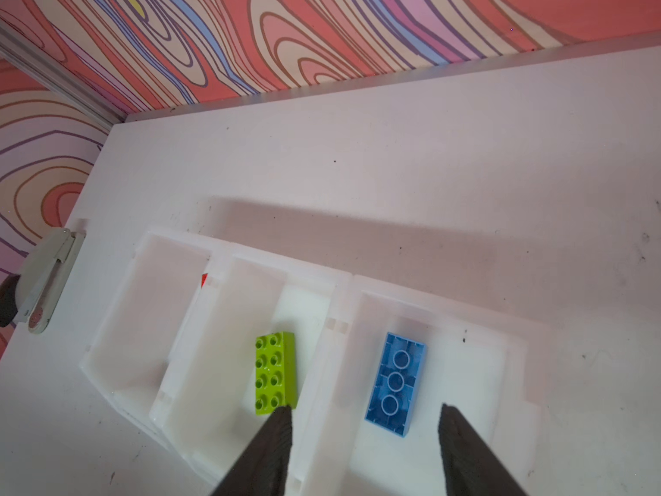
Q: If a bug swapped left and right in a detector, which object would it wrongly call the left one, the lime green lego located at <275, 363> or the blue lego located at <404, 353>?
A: The blue lego
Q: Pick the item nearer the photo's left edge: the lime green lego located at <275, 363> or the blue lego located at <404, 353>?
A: The lime green lego
